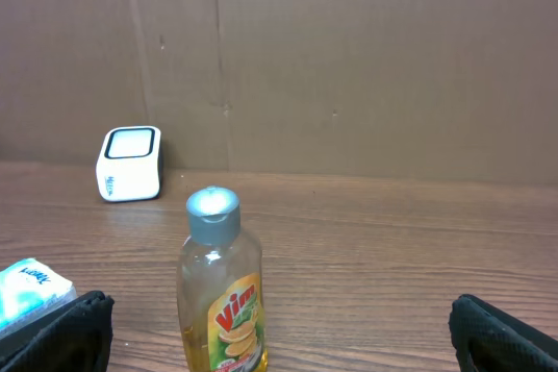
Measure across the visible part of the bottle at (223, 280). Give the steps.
Actual size ≈ 5.3 cm
Edges: (177, 283), (260, 279)
Size in the image = √((260 − 177)² + (283 − 279)²) = 83 px
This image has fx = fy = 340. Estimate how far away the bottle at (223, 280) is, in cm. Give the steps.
Depth = focal length × actual size ÷ size in the image = 340 × 5.3 ÷ 83 = 21.7 cm
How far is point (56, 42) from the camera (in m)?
0.578
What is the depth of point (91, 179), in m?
0.607
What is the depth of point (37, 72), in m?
0.606
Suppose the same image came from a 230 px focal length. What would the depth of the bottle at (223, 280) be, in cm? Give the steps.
Depth = focal length × actual size ÷ size in the image = 230 × 5.3 ÷ 83 = 14.7 cm
